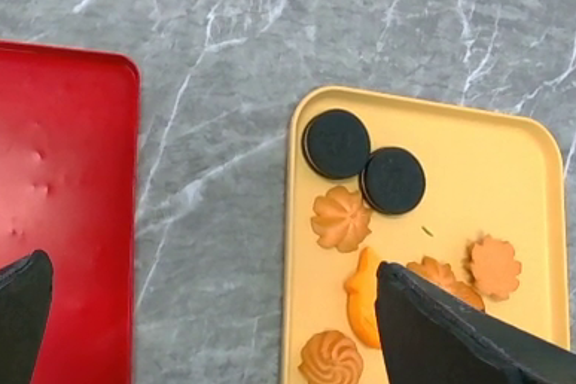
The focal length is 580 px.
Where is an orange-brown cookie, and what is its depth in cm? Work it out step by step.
Pixel: (331, 366)
Edge pixels: (305, 376), (359, 353)
Apparent size = sqrt((359 - 305)^2 + (376 - 353)^2) = 59 px
True size: about 3.7 cm
Distance = focal length * true size / apparent size = 580 * 3.7 / 59 = 36.4 cm
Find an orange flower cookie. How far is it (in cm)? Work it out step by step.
Pixel: (341, 222)
Edge pixels: (340, 186), (340, 252)
Apparent size = 252 - 186 = 66 px
True size: about 4.2 cm
Distance = focal length * true size / apparent size = 580 * 4.2 / 66 = 36.9 cm
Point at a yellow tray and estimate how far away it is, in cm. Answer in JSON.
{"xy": [493, 165], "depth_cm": 42.6}
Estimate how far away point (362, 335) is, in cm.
36.9
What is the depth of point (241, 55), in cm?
38.0
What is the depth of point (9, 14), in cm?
33.8
